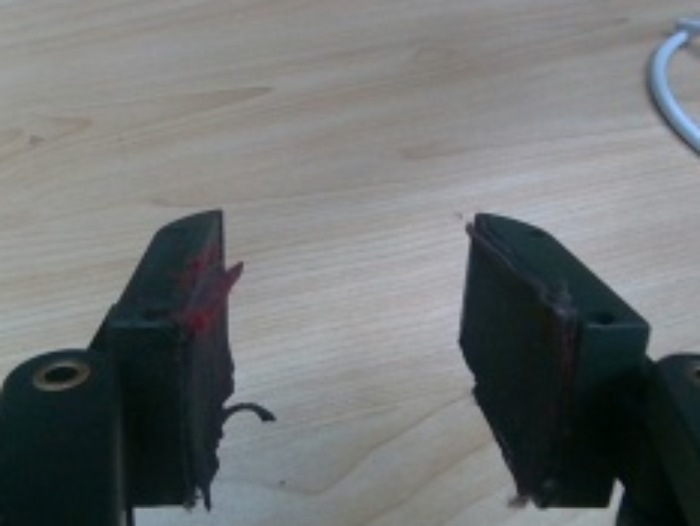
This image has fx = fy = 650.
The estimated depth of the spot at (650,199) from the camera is 236mm.
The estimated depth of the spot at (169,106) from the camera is 249mm.
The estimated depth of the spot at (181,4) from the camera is 299mm.
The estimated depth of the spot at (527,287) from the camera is 89mm.
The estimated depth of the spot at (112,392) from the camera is 67mm.
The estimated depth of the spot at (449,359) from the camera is 187mm.
